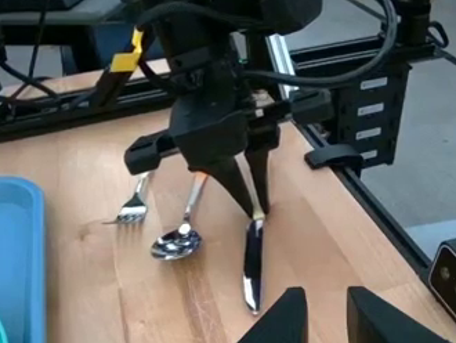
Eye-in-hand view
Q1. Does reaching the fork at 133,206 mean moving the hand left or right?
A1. left

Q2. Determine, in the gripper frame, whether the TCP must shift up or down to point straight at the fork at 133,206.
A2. down

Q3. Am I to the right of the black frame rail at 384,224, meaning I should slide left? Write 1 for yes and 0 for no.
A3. 0

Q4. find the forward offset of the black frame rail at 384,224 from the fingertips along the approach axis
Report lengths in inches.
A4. 11

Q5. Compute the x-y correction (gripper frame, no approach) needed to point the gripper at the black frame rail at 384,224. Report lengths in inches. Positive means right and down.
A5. [3, 3]

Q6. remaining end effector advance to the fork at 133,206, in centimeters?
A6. 32

